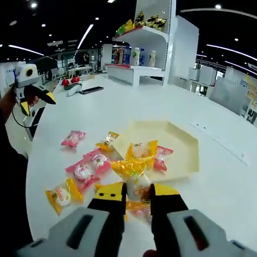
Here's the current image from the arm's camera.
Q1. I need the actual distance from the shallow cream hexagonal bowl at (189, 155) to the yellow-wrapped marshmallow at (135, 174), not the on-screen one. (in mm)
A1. 207 millimetres

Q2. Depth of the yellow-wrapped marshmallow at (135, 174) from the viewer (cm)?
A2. 10.3 centimetres

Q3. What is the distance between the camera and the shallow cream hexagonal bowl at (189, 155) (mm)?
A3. 248 millimetres

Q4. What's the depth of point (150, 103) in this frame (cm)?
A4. 54.8 centimetres

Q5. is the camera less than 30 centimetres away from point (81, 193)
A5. yes

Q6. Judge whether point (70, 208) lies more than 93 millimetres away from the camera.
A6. yes

